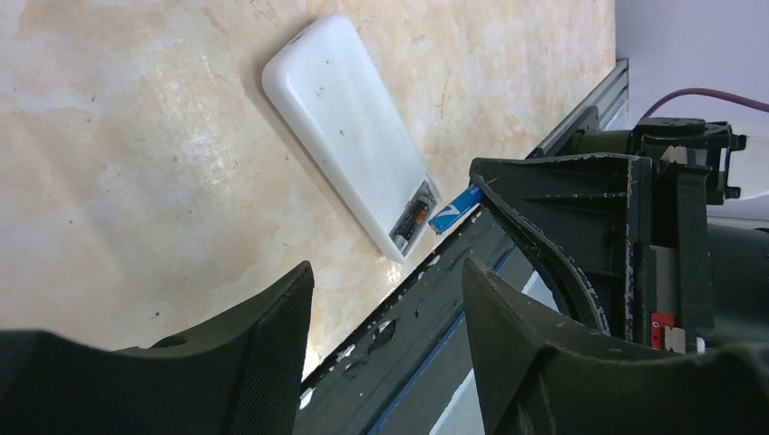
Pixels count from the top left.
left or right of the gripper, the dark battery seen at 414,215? Right.
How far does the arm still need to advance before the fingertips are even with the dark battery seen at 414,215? 7 centimeters.
